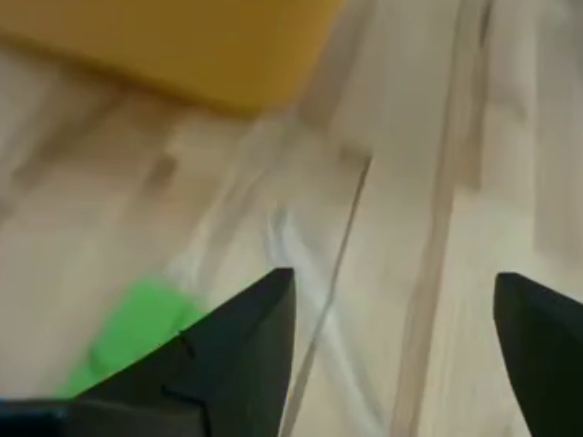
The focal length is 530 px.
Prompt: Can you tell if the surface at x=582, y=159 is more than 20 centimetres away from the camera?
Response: yep

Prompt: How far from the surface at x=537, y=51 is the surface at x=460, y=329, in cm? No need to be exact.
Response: 22

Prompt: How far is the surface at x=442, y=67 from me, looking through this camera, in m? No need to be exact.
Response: 0.31

